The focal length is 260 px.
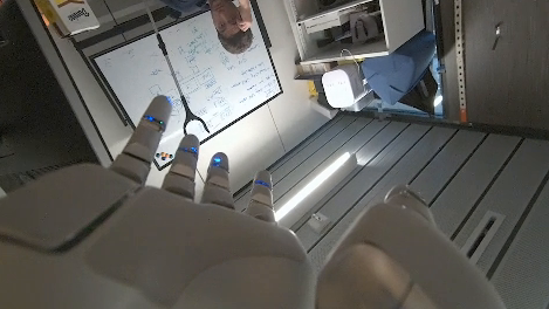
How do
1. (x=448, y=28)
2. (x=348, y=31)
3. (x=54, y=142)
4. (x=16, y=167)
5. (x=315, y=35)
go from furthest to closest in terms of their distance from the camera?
(x=315, y=35) → (x=348, y=31) → (x=448, y=28) → (x=16, y=167) → (x=54, y=142)

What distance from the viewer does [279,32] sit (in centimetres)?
228.5

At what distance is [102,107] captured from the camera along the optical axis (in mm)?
1776

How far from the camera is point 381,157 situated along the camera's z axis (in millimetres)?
2071

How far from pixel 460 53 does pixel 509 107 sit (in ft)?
1.420

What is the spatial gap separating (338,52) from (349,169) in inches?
33.99

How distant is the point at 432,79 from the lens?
1.876 metres

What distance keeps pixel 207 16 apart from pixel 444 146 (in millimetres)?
1885

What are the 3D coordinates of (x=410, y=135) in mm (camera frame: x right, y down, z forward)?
(1118, -150, 2132)

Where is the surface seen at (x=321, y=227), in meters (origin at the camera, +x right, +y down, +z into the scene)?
(0.315, 0.451, 1.759)

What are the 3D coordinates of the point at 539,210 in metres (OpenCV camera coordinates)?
(1.337, 0.257, 1.326)

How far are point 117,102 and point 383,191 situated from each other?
181.2 centimetres

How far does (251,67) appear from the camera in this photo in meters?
1.986

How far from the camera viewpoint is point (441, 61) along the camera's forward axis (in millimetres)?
1773

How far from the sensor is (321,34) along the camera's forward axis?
2.272 meters

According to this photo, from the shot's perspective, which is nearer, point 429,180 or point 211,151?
point 429,180

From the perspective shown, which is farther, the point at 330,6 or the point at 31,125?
the point at 330,6

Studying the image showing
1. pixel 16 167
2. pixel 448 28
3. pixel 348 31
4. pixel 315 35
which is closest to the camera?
pixel 16 167

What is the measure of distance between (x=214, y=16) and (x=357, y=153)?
4.942 feet

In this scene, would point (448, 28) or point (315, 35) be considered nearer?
point (448, 28)

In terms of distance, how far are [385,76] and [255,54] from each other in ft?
3.159

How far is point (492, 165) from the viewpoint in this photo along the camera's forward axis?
63.40 inches

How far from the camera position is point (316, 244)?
65.98 inches
